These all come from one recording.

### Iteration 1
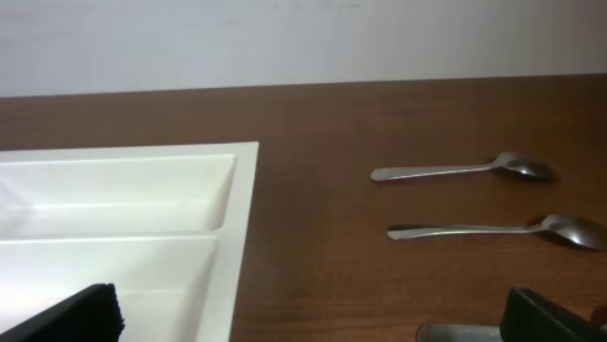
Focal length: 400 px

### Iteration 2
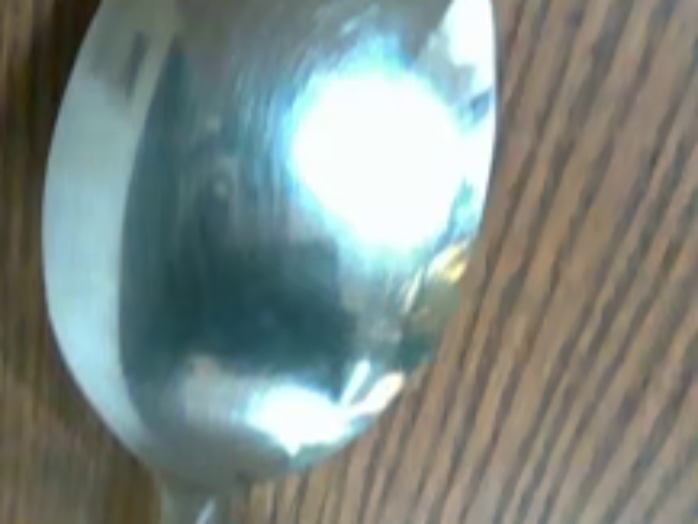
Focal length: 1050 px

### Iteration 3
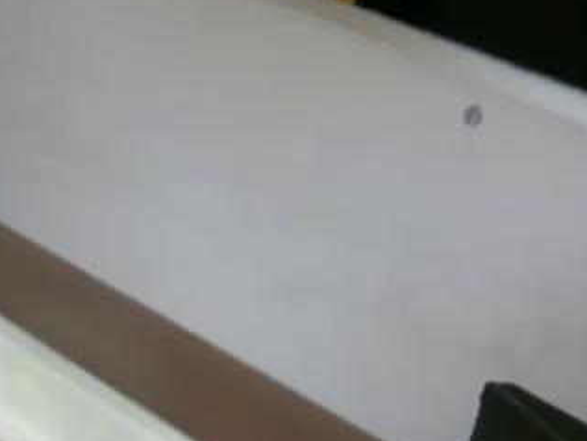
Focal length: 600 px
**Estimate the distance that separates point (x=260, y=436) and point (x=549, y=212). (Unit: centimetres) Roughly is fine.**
34 centimeters.

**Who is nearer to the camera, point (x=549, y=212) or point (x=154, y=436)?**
Point (x=154, y=436).

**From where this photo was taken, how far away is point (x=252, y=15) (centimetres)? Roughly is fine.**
62 centimeters.

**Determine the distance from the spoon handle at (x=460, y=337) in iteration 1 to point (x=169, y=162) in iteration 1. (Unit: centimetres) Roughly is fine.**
27 centimeters.

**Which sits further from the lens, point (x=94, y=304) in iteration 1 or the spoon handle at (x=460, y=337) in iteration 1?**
The spoon handle at (x=460, y=337) in iteration 1.

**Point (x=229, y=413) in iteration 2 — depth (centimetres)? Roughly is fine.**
10 centimeters.

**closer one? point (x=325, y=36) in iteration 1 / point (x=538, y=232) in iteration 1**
Point (x=538, y=232) in iteration 1.

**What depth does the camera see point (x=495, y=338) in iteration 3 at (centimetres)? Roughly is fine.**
64 centimeters.

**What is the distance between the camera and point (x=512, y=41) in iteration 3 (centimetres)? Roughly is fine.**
65 centimeters.

